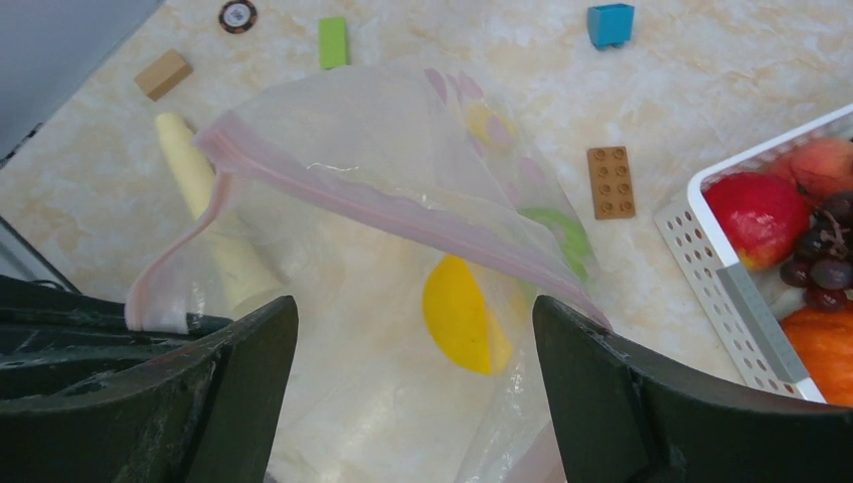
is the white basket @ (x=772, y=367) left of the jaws nope
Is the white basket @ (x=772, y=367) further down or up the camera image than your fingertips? down
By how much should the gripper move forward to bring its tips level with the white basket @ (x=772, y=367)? 3.9 cm
